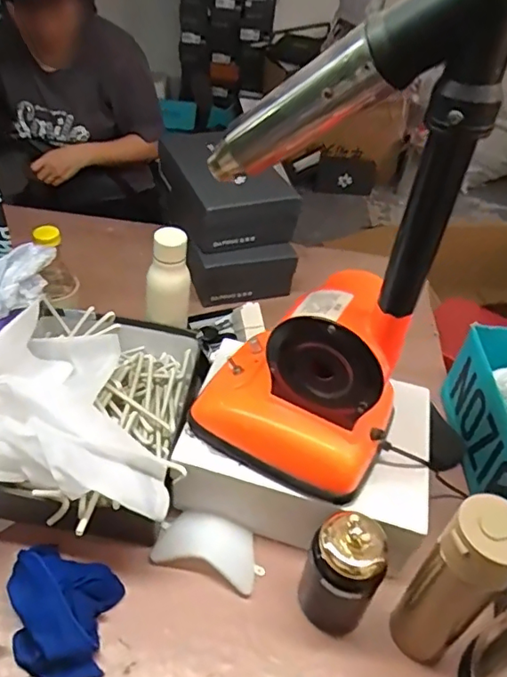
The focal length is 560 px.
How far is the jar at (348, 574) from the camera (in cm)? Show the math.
Endpoints: (369, 517), (315, 626)
Real size ~ 13.0 cm
Size in pixels = sqrt((369 - 315)**2 + (626 - 517)**2) = 122 px
Distance from the camera = focal length * real size / size in pixels = 560 * 13.0 / 122 = 59.7 cm
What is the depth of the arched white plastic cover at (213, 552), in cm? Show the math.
Endpoints: (160, 531), (255, 567)
Real size ~ 12.4 cm
Size in pixels = sqrt((255 - 160)**2 + (567 - 531)**2) = 102 px
Distance from the camera = focal length * real size / size in pixels = 560 * 12.4 / 102 = 68.1 cm
